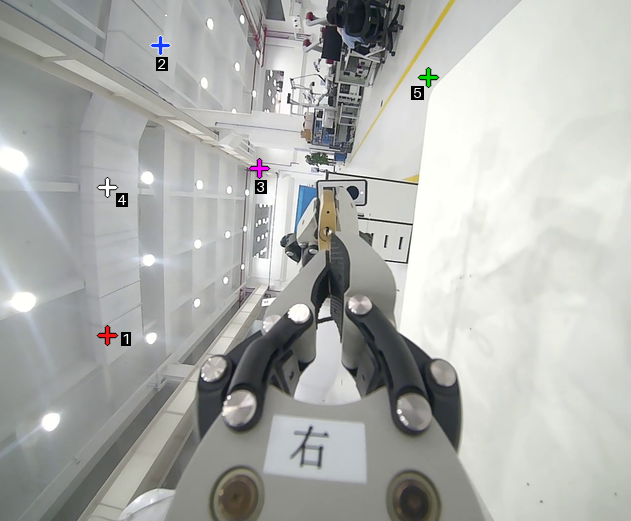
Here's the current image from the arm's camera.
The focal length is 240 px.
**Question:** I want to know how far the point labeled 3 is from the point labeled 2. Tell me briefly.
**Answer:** Best guess: 3.32 metres.

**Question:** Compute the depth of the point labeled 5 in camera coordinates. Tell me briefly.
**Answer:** 2.24 metres.

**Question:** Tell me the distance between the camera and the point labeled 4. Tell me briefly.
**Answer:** Maybe 3.08 metres.

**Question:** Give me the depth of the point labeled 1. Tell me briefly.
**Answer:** Close to 3.26 metres.

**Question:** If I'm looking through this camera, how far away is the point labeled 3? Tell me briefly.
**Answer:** 6.49 metres or so.

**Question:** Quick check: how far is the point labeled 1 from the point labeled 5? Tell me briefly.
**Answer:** roughly 5.18 metres

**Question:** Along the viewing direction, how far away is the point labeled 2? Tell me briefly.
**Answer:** The point labeled 2 sits about 3.49 metres away.

